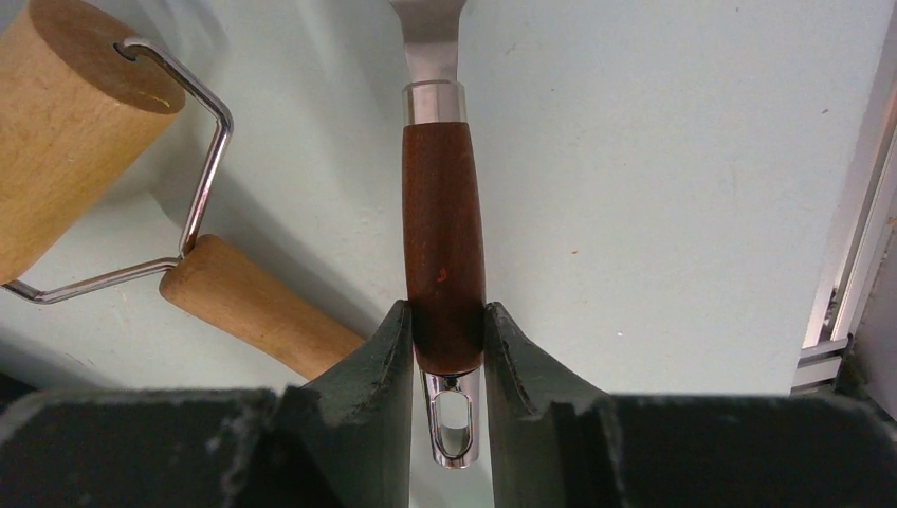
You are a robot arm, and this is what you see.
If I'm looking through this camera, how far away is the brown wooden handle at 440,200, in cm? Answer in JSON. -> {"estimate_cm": 12.7}
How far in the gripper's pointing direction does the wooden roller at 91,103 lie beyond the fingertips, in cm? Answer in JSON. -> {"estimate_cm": 2.3}
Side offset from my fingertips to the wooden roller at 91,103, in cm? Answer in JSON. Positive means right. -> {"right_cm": -9.2}
